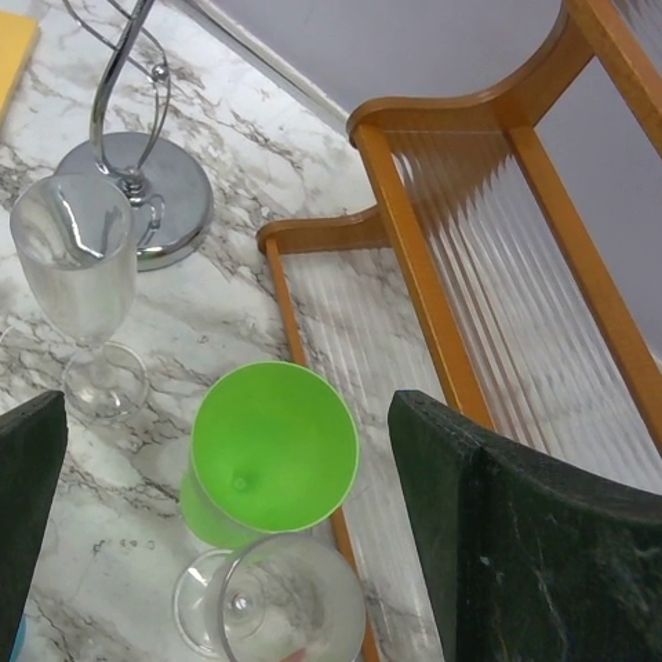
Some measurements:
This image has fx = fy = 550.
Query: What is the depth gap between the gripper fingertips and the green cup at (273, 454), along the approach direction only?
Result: Approx. 0.08 m.
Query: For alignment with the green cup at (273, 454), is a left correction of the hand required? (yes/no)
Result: No.
